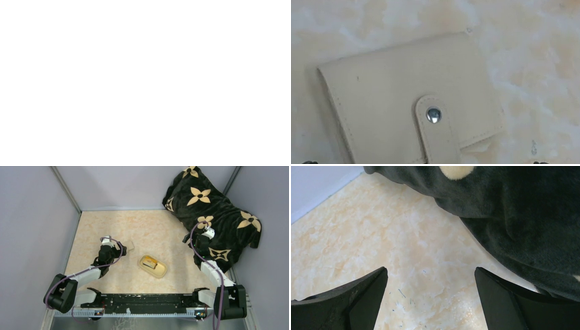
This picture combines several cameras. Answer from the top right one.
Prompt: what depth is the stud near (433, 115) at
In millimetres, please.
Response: 216

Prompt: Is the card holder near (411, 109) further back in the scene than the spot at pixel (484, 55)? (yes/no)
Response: No.

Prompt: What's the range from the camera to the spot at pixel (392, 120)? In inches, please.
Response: 8.2

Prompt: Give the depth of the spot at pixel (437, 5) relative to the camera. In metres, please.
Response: 0.272

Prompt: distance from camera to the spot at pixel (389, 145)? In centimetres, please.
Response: 20.4

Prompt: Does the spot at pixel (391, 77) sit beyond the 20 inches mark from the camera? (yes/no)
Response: No.

